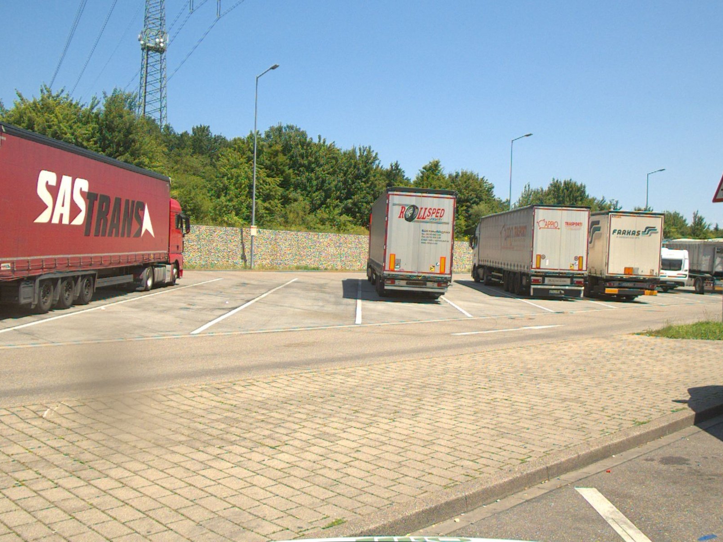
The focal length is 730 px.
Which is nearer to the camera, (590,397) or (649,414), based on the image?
(649,414)

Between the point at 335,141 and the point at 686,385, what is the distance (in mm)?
51822

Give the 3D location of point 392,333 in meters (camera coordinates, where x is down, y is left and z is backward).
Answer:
(1.31, -0.70, -16.17)

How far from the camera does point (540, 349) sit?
12.1 meters

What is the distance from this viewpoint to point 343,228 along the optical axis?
58158mm

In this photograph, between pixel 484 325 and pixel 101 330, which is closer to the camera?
pixel 101 330

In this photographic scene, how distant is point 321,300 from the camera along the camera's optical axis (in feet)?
84.0

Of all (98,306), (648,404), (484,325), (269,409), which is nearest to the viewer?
(269,409)

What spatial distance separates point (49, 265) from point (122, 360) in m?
7.92

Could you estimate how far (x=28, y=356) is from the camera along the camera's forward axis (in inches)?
446

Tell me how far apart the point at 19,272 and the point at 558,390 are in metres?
12.6

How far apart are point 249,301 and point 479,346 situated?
37.8 ft

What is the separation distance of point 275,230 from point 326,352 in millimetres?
38959

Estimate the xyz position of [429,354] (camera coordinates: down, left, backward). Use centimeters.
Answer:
(132, -113, -1203)

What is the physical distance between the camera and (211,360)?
11.1 metres

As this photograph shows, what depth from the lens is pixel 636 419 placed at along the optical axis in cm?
703

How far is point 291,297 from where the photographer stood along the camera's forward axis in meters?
26.2

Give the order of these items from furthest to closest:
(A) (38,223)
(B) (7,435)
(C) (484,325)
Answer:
1. (C) (484,325)
2. (A) (38,223)
3. (B) (7,435)

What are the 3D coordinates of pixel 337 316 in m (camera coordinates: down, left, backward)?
(1.21, 0.65, -20.36)

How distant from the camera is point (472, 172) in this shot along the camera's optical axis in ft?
246

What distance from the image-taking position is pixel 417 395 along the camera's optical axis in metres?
7.88

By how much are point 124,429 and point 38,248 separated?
12.4m

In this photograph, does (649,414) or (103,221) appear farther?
(103,221)
